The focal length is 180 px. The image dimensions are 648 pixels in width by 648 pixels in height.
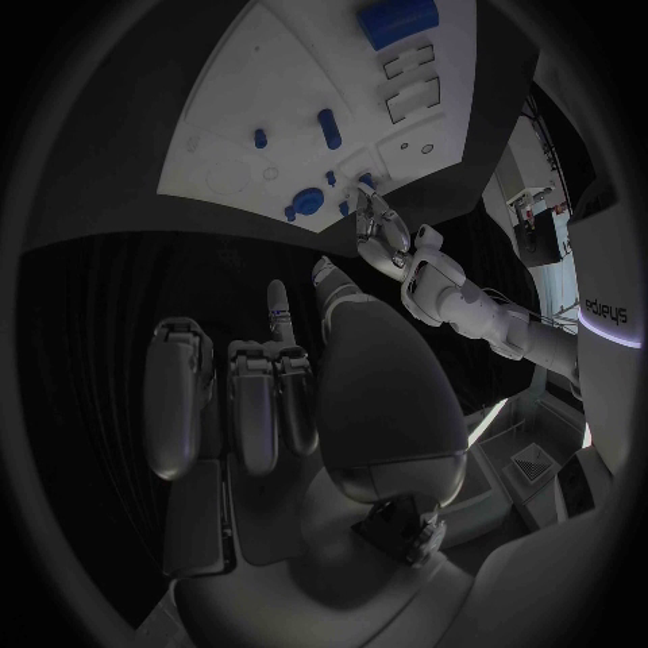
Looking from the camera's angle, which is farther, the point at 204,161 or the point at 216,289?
the point at 216,289

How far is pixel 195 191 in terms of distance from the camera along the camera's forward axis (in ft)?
0.65

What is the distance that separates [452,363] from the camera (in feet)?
3.14

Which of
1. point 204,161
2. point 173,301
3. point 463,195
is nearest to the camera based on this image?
point 204,161

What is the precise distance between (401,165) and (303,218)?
229mm

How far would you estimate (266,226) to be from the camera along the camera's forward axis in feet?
1.25

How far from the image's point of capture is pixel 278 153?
19.0cm

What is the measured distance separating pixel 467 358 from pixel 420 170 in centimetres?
109.4

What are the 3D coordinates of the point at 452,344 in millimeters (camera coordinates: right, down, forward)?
(839, 111, 961)

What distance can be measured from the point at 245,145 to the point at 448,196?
549 millimetres

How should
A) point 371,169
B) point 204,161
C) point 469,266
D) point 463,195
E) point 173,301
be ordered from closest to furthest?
point 204,161 → point 371,169 → point 463,195 → point 173,301 → point 469,266

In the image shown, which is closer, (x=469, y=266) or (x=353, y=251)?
(x=353, y=251)

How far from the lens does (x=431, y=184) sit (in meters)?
0.34

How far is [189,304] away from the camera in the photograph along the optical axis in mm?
675

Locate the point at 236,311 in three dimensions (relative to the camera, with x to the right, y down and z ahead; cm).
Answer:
(-35.4, -4.0, 72.9)

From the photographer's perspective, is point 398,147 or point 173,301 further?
point 173,301

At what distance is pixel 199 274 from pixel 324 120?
0.76 meters

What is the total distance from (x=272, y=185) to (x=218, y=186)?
8.6 centimetres

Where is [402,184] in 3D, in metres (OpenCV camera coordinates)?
(0.184, -0.246, 0.333)

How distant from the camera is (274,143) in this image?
170 mm

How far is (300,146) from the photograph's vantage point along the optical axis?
0.612 ft

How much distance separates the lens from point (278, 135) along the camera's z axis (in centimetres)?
16.0

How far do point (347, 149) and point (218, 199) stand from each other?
0.21m
